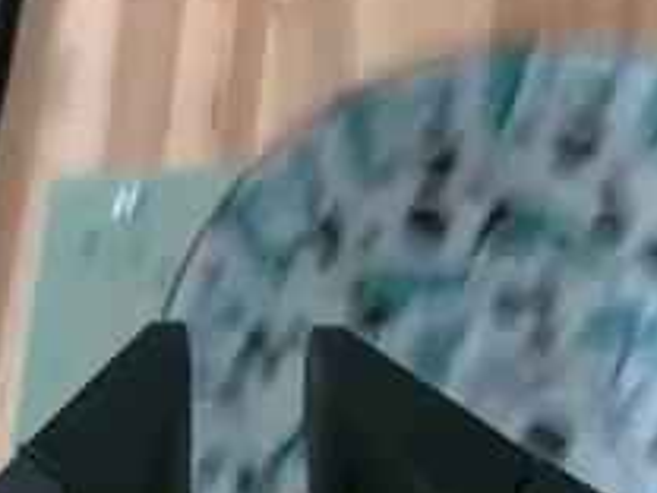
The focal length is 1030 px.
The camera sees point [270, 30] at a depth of 474 mm.
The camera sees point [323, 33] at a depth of 465 mm.
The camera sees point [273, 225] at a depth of 200 mm.
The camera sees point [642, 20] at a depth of 421 mm.
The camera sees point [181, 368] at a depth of 93 mm.
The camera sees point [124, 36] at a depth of 500 mm.
